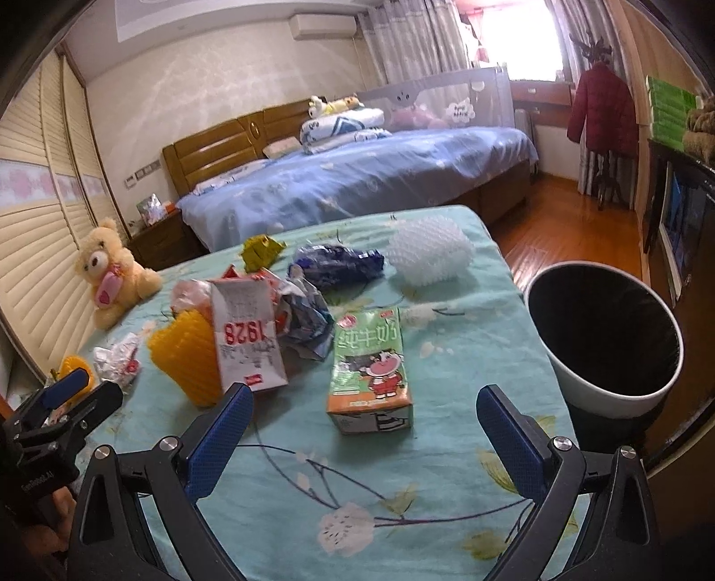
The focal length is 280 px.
Input: The green milk carton at pixel 371,367 — depth?
Output: 160mm
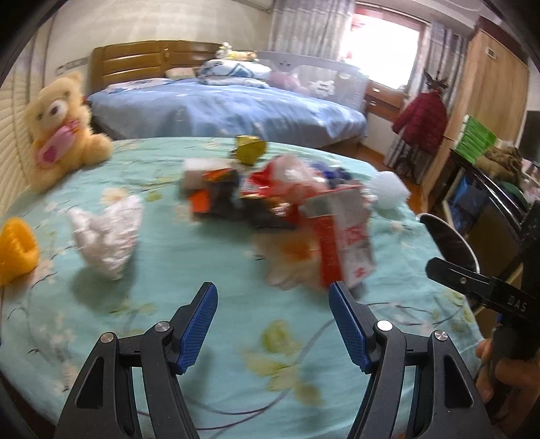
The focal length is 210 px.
Input: The white ball at pixel 388,192 — depth?
Output: 321mm
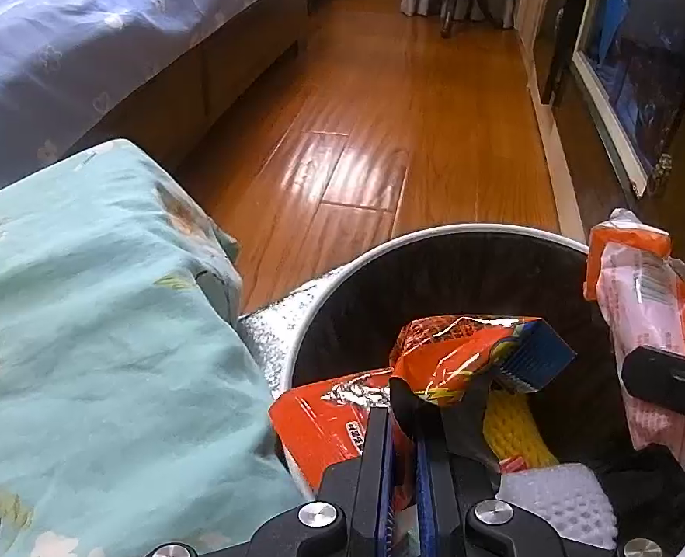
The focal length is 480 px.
Input: The teal floral cloth at pixel 30,326 — depth?
Output: 203mm
